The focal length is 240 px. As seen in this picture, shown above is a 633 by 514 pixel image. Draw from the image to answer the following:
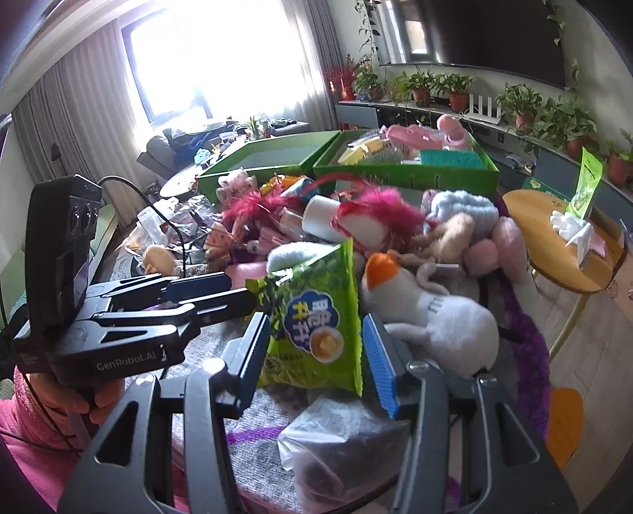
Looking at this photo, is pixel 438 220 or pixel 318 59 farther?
pixel 318 59

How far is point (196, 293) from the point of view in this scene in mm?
176

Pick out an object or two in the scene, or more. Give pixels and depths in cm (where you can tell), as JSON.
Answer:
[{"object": "round wooden table", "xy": [554, 245]}, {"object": "white plush duck", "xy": [435, 316], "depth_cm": 14.9}, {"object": "clear bag", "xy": [344, 447]}]

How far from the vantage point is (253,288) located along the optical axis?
0.742 feet

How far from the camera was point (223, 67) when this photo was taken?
185.5cm

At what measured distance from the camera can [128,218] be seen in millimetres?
2104

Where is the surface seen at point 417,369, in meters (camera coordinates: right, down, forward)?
(0.035, 0.039, 0.073)

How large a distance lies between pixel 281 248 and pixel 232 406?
6.54 inches

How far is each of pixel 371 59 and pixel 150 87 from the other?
7.420 feet

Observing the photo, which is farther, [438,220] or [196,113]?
[196,113]

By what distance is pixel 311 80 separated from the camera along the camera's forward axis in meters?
2.225

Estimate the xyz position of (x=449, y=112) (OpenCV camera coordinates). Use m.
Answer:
(0.893, -0.991, 1.256)

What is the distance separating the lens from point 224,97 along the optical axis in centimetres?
208.5

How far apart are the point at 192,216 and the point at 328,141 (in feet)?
0.923

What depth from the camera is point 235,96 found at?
2.120m

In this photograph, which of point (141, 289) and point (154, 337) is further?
point (141, 289)

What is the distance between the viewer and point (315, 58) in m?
2.034

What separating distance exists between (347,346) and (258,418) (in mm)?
108
